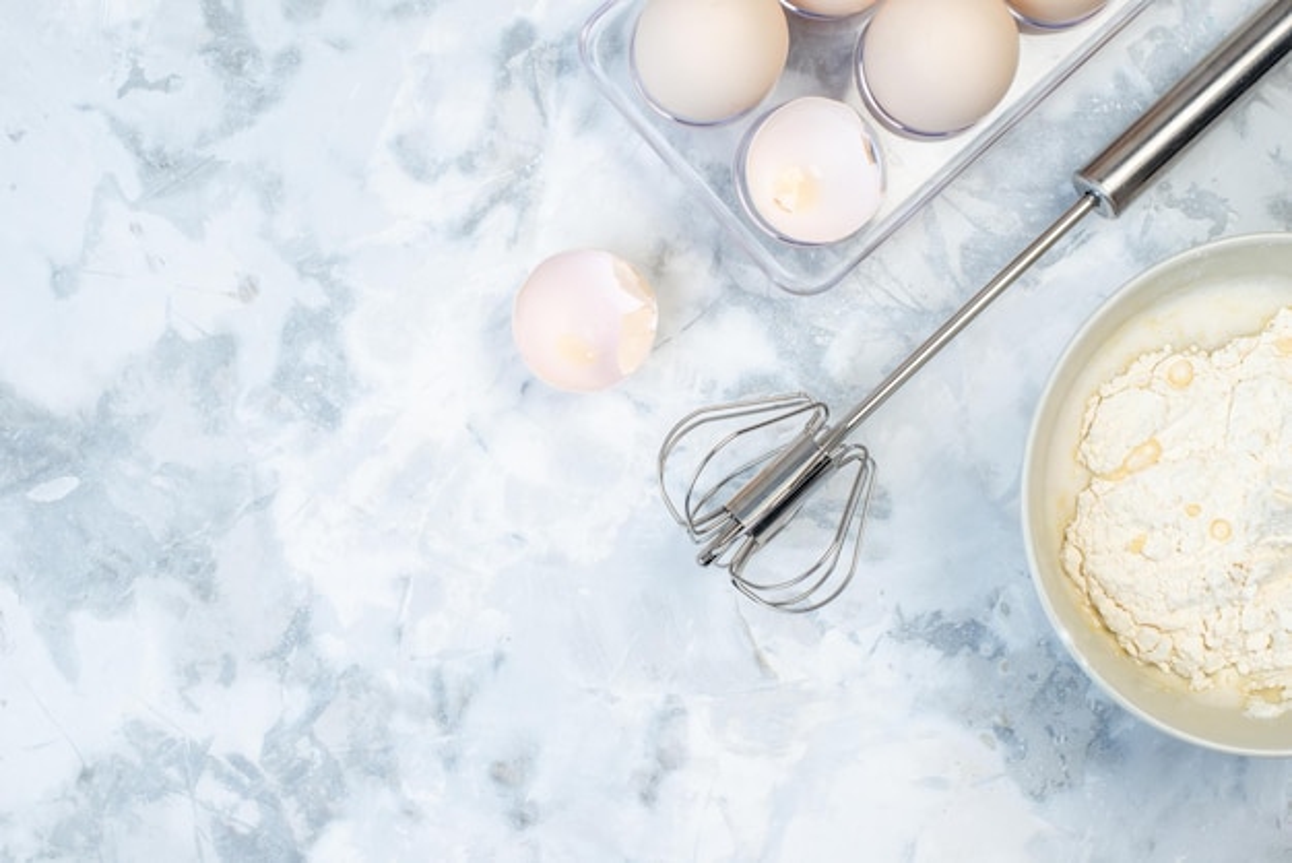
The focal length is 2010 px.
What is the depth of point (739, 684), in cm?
64.1
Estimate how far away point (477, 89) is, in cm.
64.3
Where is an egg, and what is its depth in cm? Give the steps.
Pixel: (585, 321)
Edges: (517, 345), (653, 296)
Span in pixels = √((653 − 517)² + (345 − 296)²) = 145 px
Actual span ≈ 4.4 cm
Depth = focal length × actual span / span in pixels = 2010 × 4.4 / 145 = 61.0 cm
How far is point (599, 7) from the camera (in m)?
0.637
